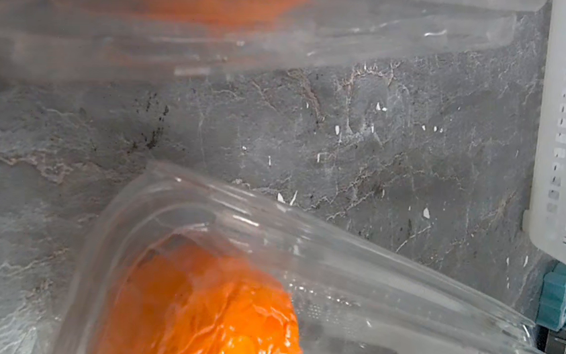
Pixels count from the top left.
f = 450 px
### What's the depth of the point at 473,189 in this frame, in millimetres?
321 millimetres

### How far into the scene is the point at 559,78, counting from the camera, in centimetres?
36 centimetres

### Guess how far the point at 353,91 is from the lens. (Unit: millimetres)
205 millimetres

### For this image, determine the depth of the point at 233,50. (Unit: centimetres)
15 centimetres

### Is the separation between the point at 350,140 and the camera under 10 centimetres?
no

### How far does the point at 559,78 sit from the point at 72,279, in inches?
14 inches

